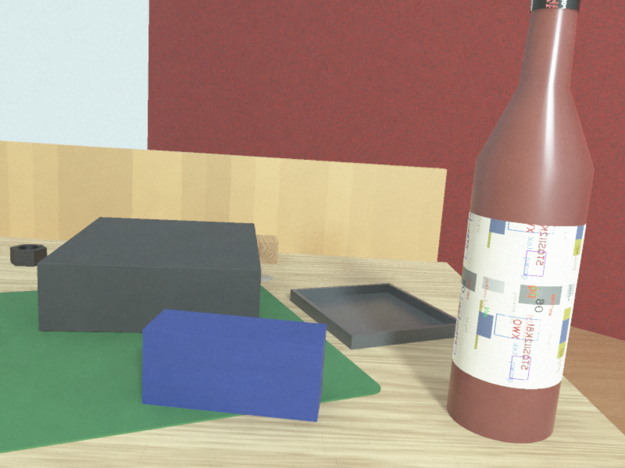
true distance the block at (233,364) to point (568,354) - 2561 millimetres
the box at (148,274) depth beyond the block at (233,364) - 131 millimetres
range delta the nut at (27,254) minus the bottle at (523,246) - 365 millimetres
